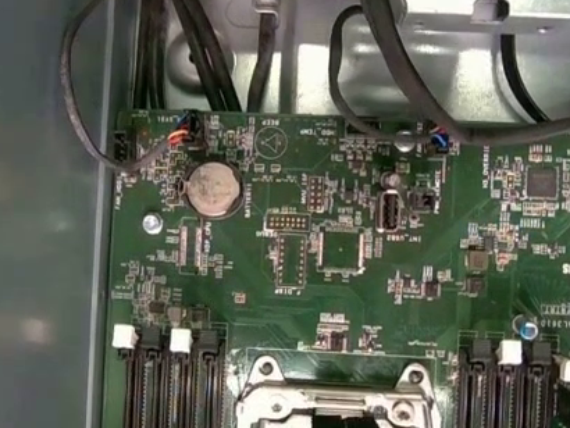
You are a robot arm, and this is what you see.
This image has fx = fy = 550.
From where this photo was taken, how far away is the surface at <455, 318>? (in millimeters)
204 millimetres
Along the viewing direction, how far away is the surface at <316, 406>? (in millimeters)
202 millimetres
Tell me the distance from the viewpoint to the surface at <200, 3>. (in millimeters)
230 millimetres
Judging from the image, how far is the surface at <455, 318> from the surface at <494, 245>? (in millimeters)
31 millimetres
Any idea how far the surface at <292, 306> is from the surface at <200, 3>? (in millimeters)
131 millimetres
